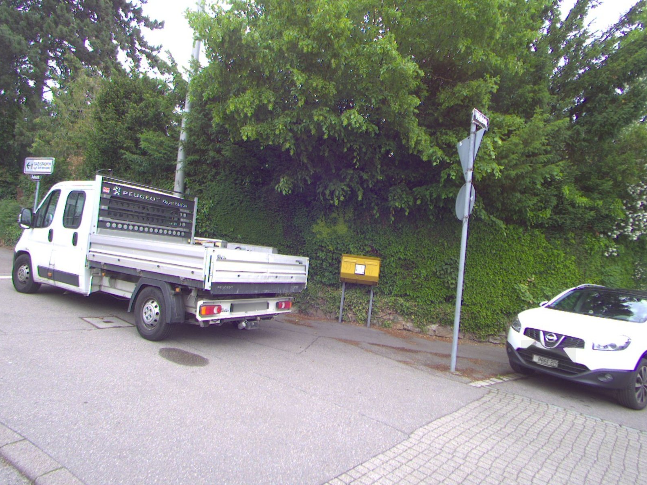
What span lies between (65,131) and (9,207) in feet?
15.8

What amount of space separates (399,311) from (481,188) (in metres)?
3.07

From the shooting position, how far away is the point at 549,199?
866 centimetres

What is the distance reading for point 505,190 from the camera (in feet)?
26.9

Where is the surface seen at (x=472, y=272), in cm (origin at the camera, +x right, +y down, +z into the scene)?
(328, 64, 879)

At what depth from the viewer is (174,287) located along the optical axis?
535 centimetres

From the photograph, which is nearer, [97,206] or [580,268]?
[97,206]

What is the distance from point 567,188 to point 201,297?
7779 mm

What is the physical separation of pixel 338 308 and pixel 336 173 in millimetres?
2946

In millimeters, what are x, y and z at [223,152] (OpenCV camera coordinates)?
(-2321, -1993, 9286)

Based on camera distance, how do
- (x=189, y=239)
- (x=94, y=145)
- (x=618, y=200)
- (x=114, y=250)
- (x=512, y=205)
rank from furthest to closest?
1. (x=94, y=145)
2. (x=618, y=200)
3. (x=512, y=205)
4. (x=189, y=239)
5. (x=114, y=250)

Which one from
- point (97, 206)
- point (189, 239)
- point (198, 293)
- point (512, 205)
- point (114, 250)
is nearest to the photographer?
point (198, 293)

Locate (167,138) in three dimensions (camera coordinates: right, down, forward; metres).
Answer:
(-3.99, -2.54, 10.23)

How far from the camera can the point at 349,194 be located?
340 inches

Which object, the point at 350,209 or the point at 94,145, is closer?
the point at 350,209

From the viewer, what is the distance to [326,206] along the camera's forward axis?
905 cm

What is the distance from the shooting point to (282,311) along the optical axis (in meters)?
6.38

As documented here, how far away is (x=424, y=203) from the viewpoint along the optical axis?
852 cm

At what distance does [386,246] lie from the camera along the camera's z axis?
8931mm

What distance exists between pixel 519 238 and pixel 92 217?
8522 millimetres

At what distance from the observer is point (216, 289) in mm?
4962

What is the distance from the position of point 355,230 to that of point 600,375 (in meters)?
5.16
